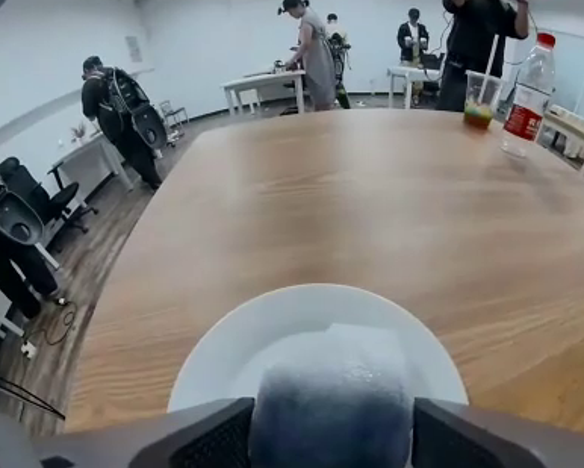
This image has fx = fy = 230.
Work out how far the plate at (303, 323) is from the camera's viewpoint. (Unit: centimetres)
13.1 cm

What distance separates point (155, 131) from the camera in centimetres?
226.3 cm

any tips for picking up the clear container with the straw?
Grip it gently around the sides and keep it upright, since it has liquid in it and the straw sticks out the top.

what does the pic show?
A gripper holds a pale, dark-bottomed soft-looking item over a white plate on a wooden table, with people working in the room behind.

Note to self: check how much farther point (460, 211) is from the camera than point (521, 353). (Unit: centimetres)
11.4 cm

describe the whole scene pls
A wooden table fills most of the view, with a white plate up close and drinks near the far right edge. Behind it is a white-walled room where several people stand around, some of them at white tables. There are also office chairs on the left and cables on the floor.

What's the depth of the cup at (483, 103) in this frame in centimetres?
39.6 cm

